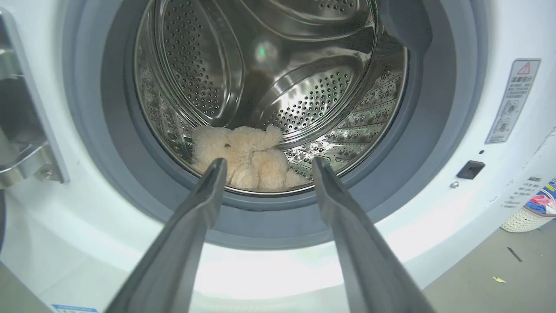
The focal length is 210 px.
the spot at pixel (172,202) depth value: 9.4in
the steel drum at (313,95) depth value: 22.5in
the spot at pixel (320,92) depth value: 22.4in
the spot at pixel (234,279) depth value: 11.9in
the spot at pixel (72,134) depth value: 6.8in
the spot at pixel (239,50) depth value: 19.3in
